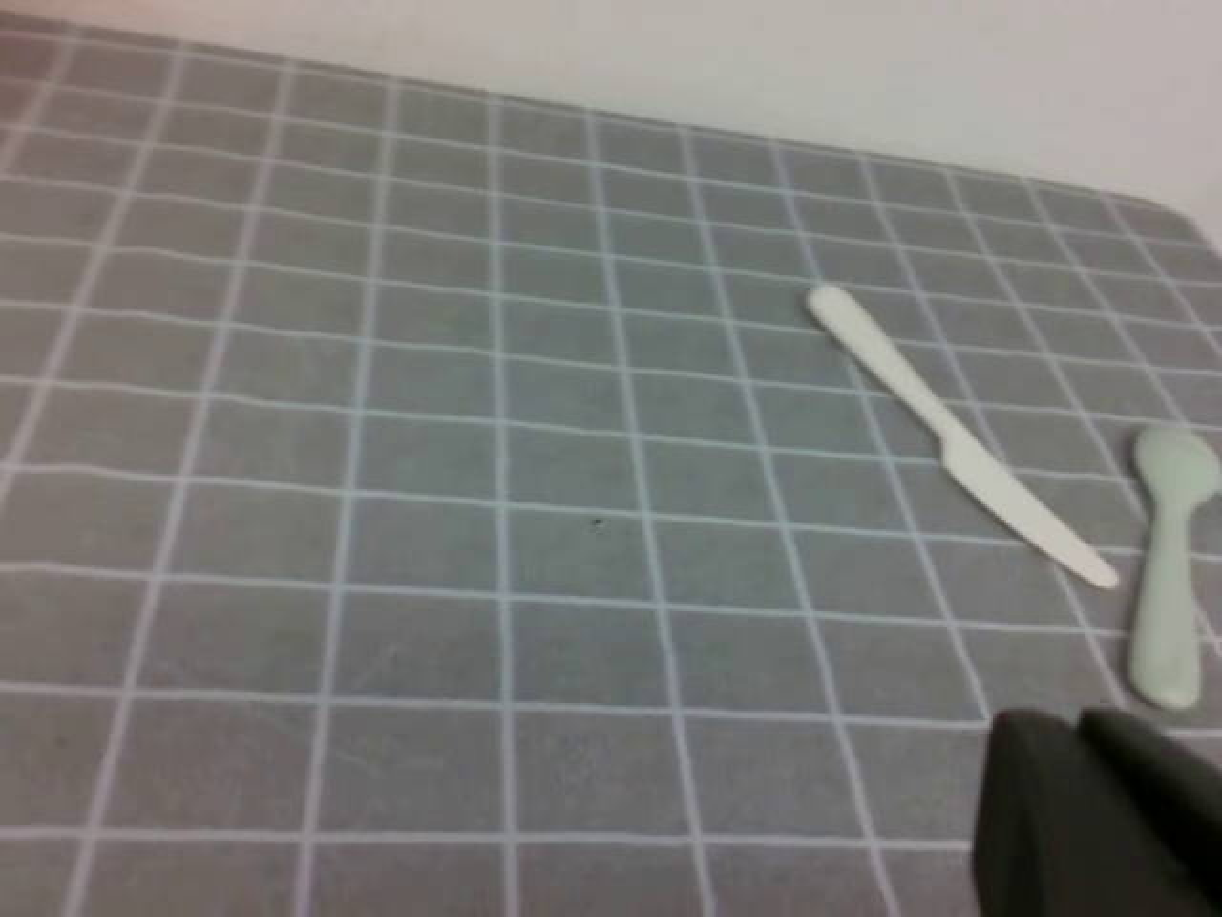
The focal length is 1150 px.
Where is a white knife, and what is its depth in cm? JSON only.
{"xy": [953, 434], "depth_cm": 47.9}
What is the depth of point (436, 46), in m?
0.578
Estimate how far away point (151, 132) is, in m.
0.501
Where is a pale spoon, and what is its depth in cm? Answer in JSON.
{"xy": [1167, 574], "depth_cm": 45.0}
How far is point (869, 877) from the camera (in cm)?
32.7
